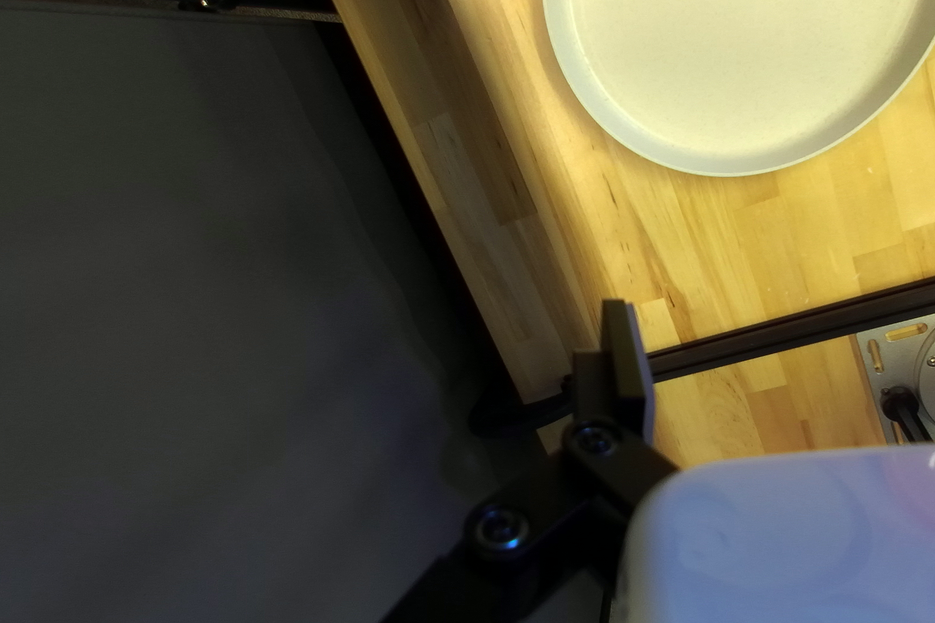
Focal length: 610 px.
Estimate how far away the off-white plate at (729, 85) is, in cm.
39.7
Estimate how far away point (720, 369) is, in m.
0.505
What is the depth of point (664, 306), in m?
0.494
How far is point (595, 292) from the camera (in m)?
0.502
